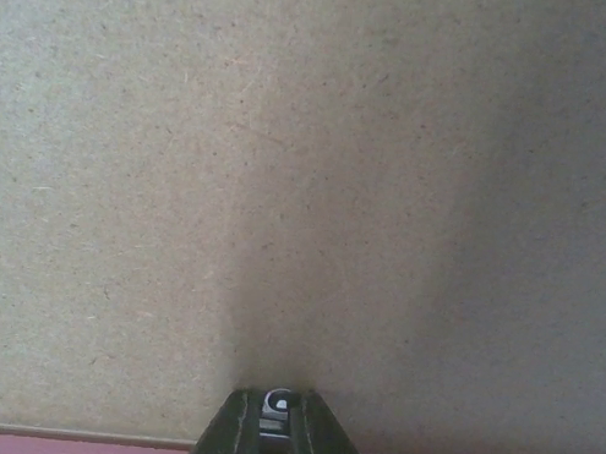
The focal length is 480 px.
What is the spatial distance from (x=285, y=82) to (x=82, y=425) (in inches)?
3.05

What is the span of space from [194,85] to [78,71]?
1.5cm

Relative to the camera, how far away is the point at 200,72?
6.2cm

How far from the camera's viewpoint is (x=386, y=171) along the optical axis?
6.9 cm

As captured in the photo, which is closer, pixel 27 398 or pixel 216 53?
pixel 216 53

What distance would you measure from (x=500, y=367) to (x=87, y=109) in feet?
0.26

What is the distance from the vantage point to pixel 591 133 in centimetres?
6.7

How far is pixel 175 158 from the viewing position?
2.65 inches

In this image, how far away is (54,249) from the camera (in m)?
0.07

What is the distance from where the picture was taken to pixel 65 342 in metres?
0.08

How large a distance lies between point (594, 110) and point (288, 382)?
0.06 m

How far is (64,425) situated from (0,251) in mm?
40

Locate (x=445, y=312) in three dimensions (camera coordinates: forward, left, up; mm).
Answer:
(81, -23, -14)

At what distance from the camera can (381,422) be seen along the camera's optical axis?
3.61 inches

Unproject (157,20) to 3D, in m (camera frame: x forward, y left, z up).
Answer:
(0.059, 0.018, 0.025)

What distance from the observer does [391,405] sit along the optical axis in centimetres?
9.0

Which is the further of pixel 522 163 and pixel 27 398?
pixel 27 398

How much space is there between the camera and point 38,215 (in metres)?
0.07

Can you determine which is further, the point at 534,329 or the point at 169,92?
the point at 534,329

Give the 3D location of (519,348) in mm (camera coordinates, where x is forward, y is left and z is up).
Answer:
(85, -38, -21)

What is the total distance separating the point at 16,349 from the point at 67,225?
3.0 centimetres
